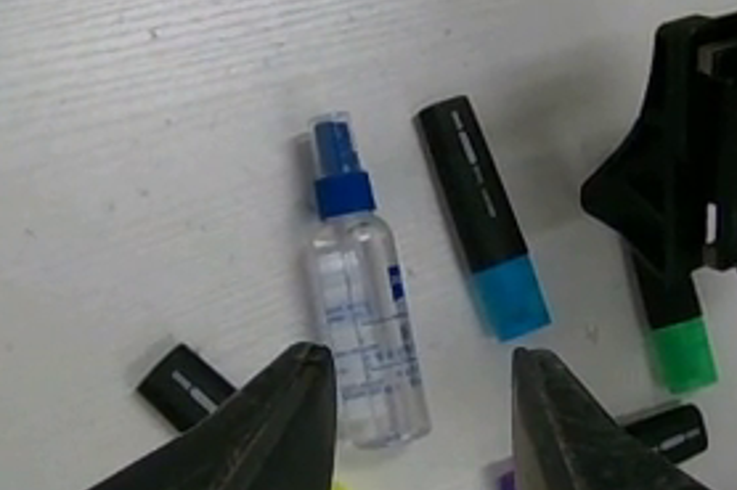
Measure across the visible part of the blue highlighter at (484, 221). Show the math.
Physical size ≈ 10.3 cm
Edges: (443, 101), (522, 334)
Size in pixels = √((522 − 443)² + (334 − 101)²) = 246 px
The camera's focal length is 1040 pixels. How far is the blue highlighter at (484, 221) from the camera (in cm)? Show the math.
Depth = focal length × physical size ÷ size in pixels = 1040 × 10.3 ÷ 246 = 43.5 cm
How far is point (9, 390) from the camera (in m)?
0.363
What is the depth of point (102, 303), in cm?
37.8
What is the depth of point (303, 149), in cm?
41.8
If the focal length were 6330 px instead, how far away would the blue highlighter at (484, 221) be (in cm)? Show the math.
Depth = focal length × physical size ÷ size in pixels = 6330 × 10.3 ÷ 246 = 265.0 cm
